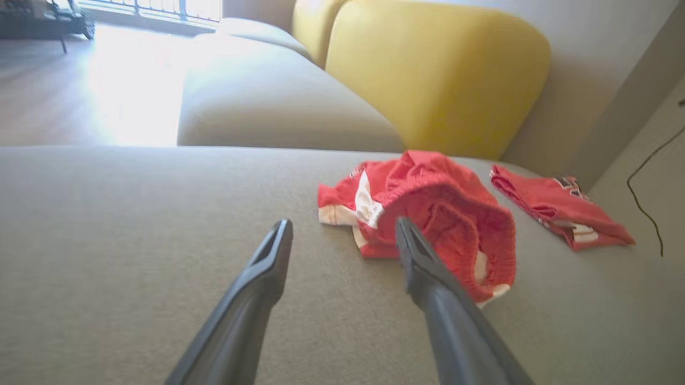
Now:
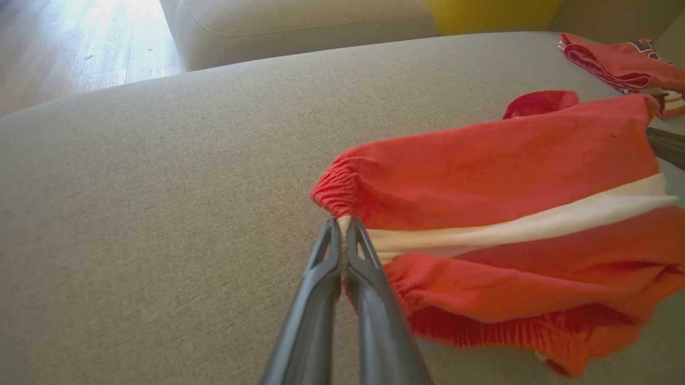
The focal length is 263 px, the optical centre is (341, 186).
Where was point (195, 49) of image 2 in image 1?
[183, 130]
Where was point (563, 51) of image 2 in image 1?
[491, 179]
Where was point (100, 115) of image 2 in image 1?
[54, 171]
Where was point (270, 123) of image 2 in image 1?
[190, 203]
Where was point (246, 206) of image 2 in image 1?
[122, 273]
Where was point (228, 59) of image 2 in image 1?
[207, 143]
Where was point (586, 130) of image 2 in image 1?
hidden
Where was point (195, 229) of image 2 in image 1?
[66, 285]
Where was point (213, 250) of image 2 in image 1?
[69, 307]
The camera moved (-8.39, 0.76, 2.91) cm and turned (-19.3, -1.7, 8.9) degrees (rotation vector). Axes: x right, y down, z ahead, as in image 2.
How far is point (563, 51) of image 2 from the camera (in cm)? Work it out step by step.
In image 1: (491, 179)
Lens distortion: too large to triangulate
Depth ≈ 41.1 cm
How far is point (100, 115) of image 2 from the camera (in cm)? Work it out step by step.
In image 1: (54, 171)
Lens distortion: too large to triangulate
Depth ≈ 23.8 cm
